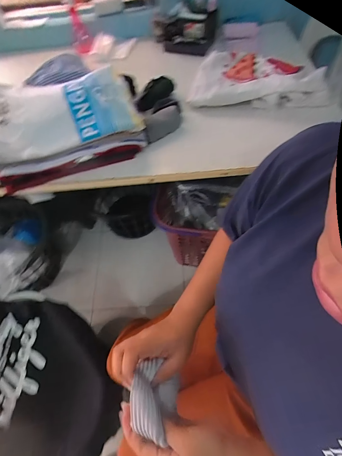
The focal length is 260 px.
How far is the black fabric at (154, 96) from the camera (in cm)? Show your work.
Opposite edges: (136, 106), (172, 80)
Physical size ≈ 11.8 cm
Size in the image = √((172 - 136)² + (106 - 80)²) = 44 px
Depth = focal length · physical size / size in the image = 260 · 11.8 / 44 = 69.7 cm
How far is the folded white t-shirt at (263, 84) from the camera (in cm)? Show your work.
Opposite edges: (191, 82), (326, 84)
Physical size ≈ 34.3 cm
Size in the image = √((326 - 191)² + (84 - 82)²) = 135 px
Depth = focal length · physical size / size in the image = 260 · 34.3 / 135 = 66.1 cm
